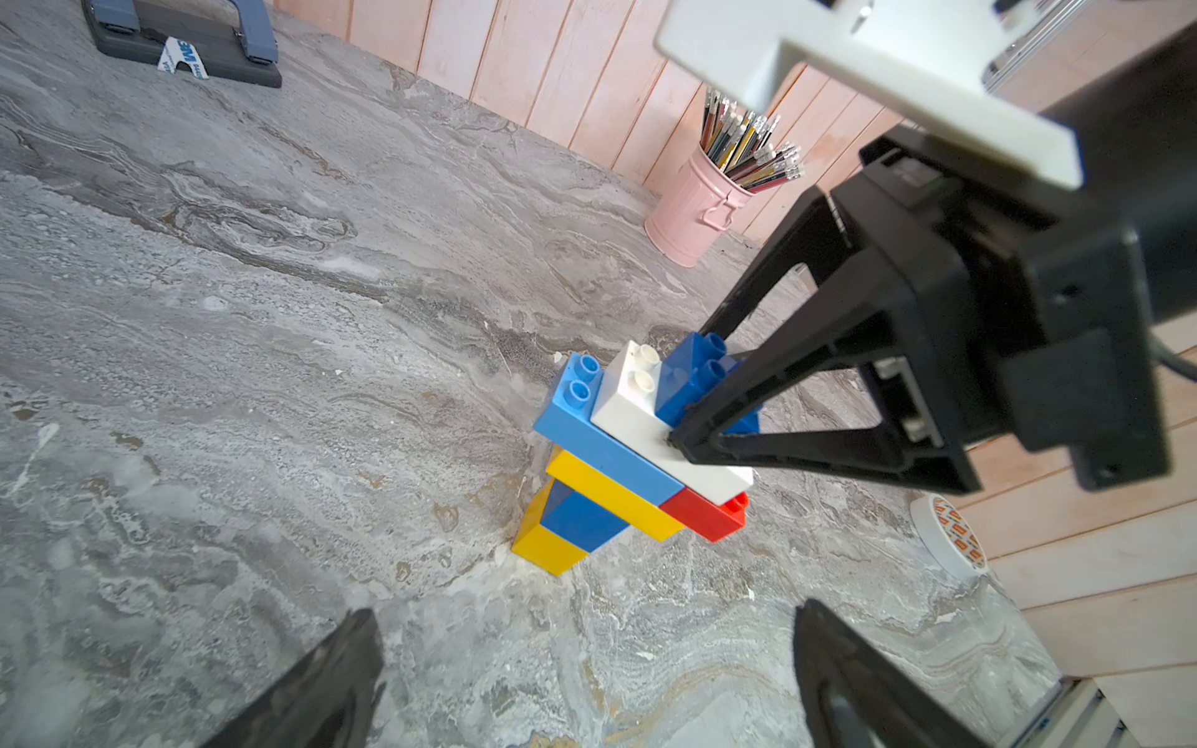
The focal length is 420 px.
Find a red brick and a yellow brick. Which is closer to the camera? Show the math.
Red brick: pixel (702, 519), depth: about 16.0 cm
Yellow brick: pixel (548, 551), depth: about 22.0 cm
Comparison: 16.0 < 22.0
Closer: red brick
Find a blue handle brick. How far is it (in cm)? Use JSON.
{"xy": [577, 519], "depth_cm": 19.3}
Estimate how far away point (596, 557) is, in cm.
25.7
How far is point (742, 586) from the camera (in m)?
0.302
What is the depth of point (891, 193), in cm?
10.8
